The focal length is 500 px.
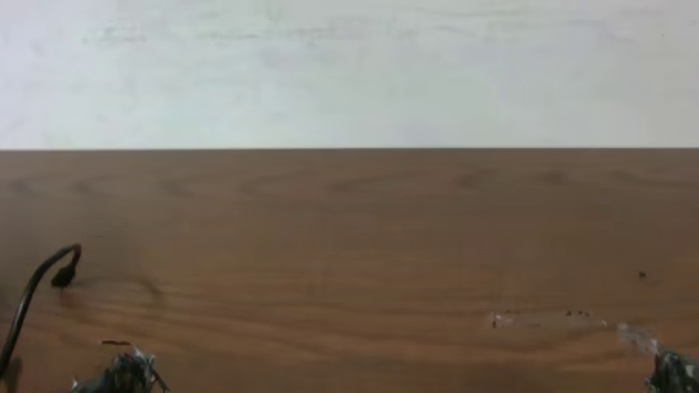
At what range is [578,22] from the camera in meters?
0.493

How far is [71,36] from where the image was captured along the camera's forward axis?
619 mm

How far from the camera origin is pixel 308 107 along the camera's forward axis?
1.954 feet

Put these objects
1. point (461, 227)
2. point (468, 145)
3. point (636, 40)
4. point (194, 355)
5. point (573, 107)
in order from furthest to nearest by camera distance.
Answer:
point (468, 145) → point (573, 107) → point (636, 40) → point (461, 227) → point (194, 355)

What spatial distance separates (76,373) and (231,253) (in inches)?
5.79

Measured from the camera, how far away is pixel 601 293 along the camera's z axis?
0.343 m

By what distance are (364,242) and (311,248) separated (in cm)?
4.5

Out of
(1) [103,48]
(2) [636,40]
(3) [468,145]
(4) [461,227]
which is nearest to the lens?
(4) [461,227]

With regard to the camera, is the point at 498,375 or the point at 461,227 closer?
the point at 498,375

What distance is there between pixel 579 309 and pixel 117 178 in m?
0.513

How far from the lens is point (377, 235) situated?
1.444 feet

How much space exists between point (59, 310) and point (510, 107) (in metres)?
0.465

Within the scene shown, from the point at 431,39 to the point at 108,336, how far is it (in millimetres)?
407

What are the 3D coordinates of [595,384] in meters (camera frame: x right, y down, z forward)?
(0.144, 0.110, 0.276)

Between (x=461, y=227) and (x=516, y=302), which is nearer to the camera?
(x=516, y=302)

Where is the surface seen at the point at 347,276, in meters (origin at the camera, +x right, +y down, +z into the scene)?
(-0.001, 0.063, 0.393)

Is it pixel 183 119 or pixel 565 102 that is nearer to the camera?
pixel 565 102

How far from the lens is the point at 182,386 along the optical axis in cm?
31.2

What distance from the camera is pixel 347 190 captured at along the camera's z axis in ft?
1.704

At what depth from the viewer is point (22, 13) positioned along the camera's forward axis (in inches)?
24.35

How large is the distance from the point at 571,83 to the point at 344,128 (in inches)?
10.14

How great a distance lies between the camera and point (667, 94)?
1.654 ft

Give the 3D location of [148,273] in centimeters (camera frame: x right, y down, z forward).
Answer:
(-16.5, 6.4, 42.4)
